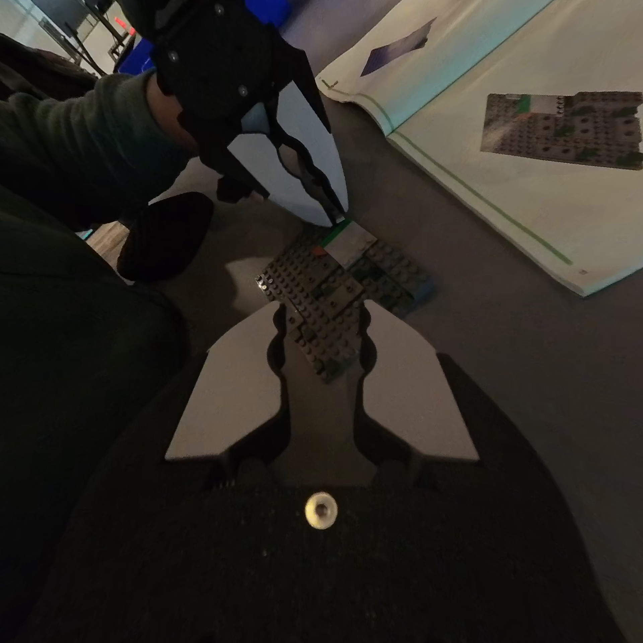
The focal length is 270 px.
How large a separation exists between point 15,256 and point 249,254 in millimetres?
175

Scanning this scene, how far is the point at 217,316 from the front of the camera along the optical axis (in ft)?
0.88

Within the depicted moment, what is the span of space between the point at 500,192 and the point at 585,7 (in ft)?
0.51

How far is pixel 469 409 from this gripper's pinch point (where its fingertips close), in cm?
8.8

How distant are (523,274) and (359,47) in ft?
1.16

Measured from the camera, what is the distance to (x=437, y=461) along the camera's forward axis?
6.1 cm

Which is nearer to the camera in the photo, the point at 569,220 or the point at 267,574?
the point at 267,574

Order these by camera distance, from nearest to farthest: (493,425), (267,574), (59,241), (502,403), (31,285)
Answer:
(267,574)
(493,425)
(502,403)
(31,285)
(59,241)

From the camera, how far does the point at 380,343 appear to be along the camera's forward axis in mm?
97

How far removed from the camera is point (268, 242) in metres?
0.27

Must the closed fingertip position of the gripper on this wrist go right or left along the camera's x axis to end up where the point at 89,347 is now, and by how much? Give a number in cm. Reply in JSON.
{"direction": "left", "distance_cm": 18.5}

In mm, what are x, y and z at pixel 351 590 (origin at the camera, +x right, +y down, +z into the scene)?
(5, 40, 41)

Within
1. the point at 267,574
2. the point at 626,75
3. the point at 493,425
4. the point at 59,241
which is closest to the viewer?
the point at 267,574

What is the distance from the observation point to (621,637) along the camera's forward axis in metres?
0.04

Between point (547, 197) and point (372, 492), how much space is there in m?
0.19

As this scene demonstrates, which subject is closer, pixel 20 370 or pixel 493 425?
pixel 493 425

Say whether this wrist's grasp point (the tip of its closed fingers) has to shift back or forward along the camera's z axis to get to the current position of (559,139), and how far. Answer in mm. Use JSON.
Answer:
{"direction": "forward", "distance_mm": 22}

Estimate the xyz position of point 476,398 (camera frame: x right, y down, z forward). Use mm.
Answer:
(44, 22, 76)

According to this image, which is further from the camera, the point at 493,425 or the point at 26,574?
the point at 26,574

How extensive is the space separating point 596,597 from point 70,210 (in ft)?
1.54

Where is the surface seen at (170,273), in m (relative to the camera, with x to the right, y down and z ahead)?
(-0.187, -0.059, 0.334)

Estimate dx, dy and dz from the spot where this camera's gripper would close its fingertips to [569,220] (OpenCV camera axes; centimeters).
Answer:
(13.5, -4.6, 0.3)

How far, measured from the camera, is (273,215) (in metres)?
0.28

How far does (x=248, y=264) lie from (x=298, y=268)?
7.1 cm

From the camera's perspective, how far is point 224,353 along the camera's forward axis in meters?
0.09

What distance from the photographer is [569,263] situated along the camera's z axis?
0.459 feet

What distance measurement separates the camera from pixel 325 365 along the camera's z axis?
18.7 centimetres
